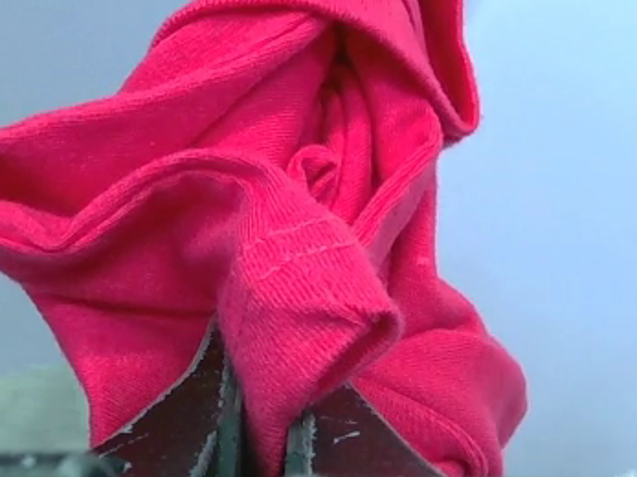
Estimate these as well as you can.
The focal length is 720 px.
Order the surface at (450, 391) and the surface at (234, 413) by distance to the camera: which is closest?

the surface at (234, 413)

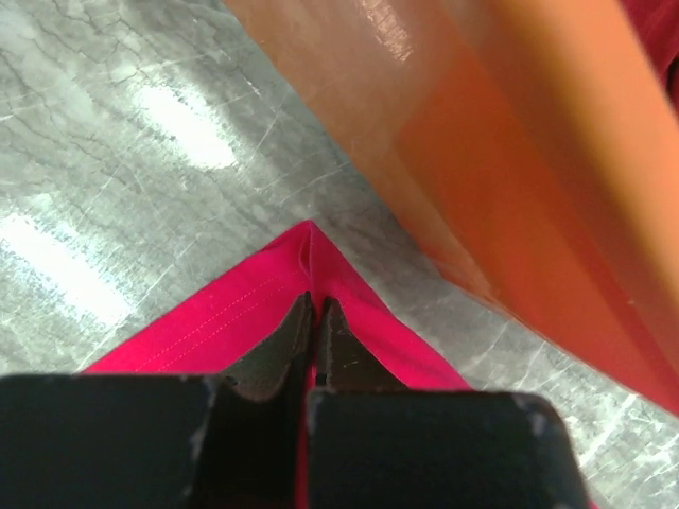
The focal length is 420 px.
Order the surface at (135, 20) and the surface at (581, 379) by distance to the camera: which is closest?

the surface at (135, 20)

